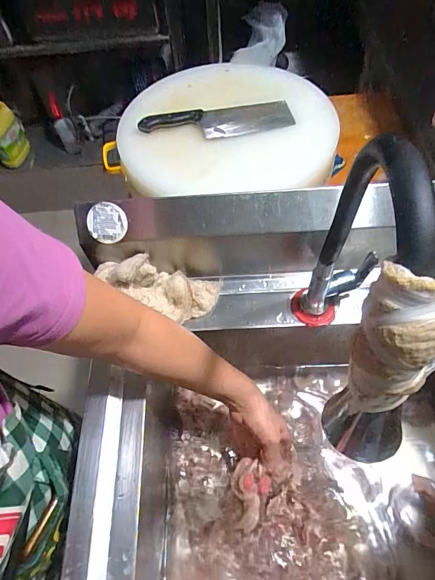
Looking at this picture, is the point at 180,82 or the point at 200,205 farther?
the point at 180,82

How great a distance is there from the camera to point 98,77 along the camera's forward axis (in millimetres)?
1181

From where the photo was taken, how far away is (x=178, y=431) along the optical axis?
56.5cm

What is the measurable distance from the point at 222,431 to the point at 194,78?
2.035 feet

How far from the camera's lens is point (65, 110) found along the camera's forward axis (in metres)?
1.30

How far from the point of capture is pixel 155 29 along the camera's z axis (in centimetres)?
100.7

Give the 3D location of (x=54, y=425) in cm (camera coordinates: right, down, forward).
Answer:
(-19.4, 16.2, 44.3)

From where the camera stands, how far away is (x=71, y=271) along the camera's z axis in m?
0.28

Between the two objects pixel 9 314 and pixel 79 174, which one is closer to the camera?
pixel 9 314

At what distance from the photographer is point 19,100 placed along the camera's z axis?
1271mm

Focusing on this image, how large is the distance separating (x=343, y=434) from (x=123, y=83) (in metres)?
1.26

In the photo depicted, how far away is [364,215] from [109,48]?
96.7cm

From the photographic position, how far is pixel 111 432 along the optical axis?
43.4 cm

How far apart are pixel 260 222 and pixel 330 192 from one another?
0.08 meters

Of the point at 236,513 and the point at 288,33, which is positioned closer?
the point at 236,513

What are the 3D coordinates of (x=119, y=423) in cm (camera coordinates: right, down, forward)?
(-11.7, 15.9, 44.1)

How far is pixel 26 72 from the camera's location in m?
1.19

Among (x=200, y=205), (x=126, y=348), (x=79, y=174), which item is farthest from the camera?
(x=79, y=174)

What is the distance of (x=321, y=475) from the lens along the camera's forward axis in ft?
1.72

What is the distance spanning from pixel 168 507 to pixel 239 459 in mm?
120

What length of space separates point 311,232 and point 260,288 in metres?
0.11

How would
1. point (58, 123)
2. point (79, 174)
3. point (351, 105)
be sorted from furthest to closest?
1. point (79, 174)
2. point (58, 123)
3. point (351, 105)

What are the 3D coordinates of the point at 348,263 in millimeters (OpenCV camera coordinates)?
(177, -35, 508)
